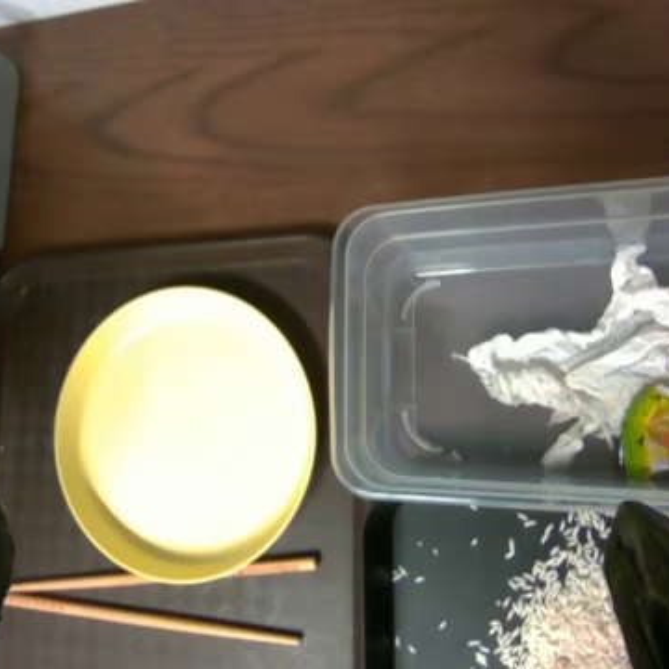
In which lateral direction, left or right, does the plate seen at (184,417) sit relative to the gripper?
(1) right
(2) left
2
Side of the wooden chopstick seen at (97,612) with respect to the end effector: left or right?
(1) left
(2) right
1
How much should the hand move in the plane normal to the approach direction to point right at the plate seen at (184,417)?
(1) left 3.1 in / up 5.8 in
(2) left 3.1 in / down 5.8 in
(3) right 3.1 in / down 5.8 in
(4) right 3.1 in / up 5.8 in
2
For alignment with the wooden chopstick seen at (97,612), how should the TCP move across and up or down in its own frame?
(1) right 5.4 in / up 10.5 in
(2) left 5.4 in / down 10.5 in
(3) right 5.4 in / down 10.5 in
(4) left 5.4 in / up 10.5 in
2
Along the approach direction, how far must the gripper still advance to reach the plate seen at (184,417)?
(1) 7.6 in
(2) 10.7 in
2
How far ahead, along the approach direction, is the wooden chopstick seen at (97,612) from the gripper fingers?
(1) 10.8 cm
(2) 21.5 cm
2
